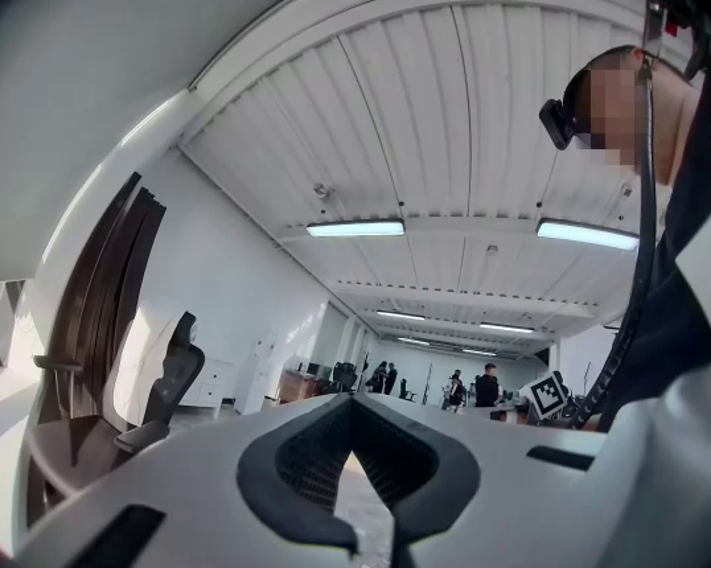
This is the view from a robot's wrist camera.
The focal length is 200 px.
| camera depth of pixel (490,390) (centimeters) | 318 |
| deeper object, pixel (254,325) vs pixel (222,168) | pixel (254,325) |
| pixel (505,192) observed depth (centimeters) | 158 |
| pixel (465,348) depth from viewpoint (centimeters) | 470 |
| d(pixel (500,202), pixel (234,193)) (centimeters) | 316 |
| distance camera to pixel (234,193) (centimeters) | 236 |
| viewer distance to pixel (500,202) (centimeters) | 171 |
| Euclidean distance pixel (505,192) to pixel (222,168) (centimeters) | 324 |
